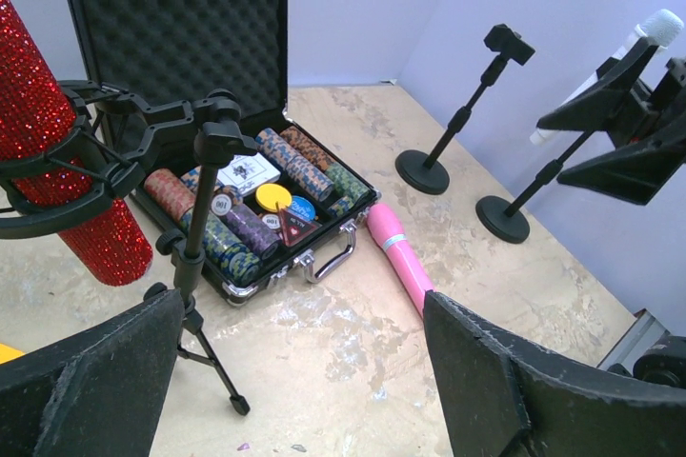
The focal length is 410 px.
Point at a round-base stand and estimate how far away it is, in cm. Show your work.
Location: (507, 228)
Edges: (480, 199), (524, 239)
Size in the image = sqrt((524 - 480)^2 + (239 - 199)^2) = 59 px
Real size ≈ 10.7 cm
Distance = focal length * real size / size in the image = 410 * 10.7 / 59 = 74.4 cm
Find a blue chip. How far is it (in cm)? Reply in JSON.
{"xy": [302, 208], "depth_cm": 57.5}
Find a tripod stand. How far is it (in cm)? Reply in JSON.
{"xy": [221, 142], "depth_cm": 19.3}
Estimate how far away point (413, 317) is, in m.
0.545
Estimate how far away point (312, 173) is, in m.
0.589
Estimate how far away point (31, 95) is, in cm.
15.5
